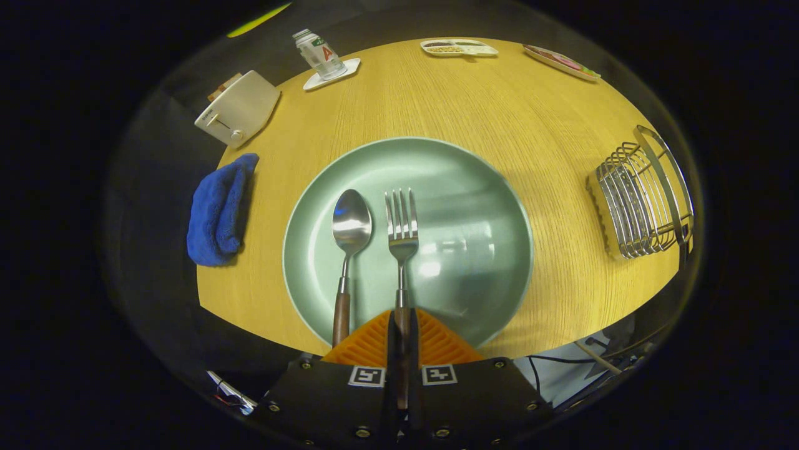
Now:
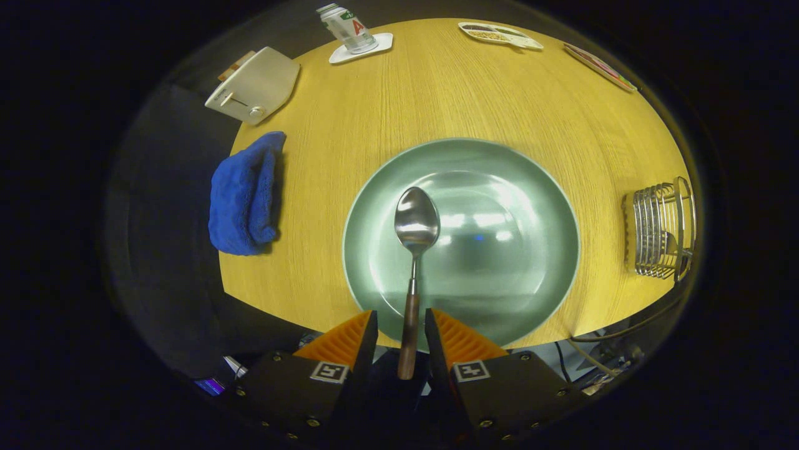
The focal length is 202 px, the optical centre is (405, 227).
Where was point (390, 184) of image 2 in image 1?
[330, 188]
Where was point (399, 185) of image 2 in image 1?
[337, 189]
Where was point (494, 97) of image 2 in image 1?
[437, 104]
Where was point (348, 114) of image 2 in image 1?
[308, 136]
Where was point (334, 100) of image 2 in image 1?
[300, 124]
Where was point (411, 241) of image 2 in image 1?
[344, 241]
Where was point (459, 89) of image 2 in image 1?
[405, 103]
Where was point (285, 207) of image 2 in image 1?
[250, 220]
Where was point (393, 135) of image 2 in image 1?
[341, 150]
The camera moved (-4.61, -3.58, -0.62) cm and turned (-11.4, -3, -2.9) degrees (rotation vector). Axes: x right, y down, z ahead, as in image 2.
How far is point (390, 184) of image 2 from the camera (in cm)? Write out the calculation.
Same point in image 1: (330, 188)
Lens distortion: too large to triangulate
Depth ≈ 17.8 cm
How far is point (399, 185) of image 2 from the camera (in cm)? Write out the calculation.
Same point in image 1: (337, 189)
Lens distortion: too large to triangulate
Depth ≈ 18.0 cm
